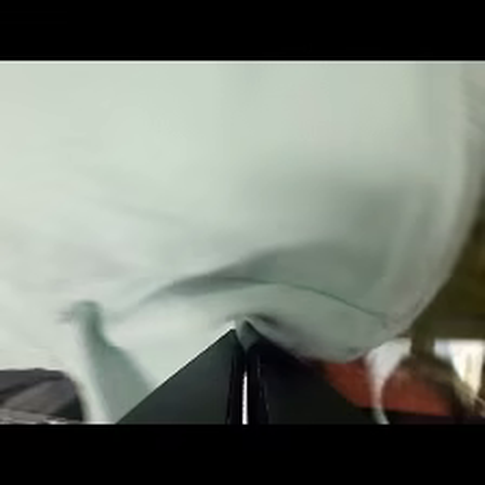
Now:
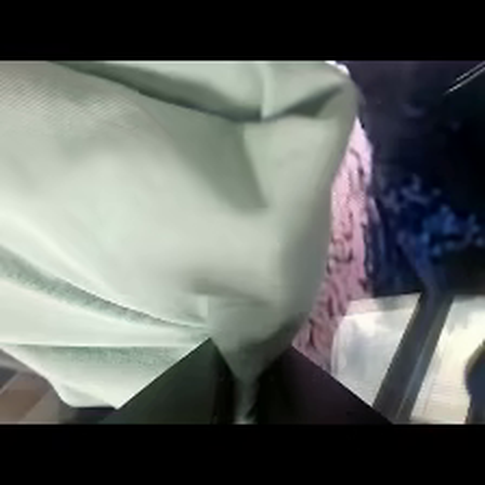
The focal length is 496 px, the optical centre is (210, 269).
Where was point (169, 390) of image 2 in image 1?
on the gripper
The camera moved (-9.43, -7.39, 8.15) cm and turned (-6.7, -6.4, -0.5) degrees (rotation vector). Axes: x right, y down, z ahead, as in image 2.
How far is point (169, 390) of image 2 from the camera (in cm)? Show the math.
Match in image 1: it moves with the camera, so can't triangulate
Depth ≈ 11.6 cm
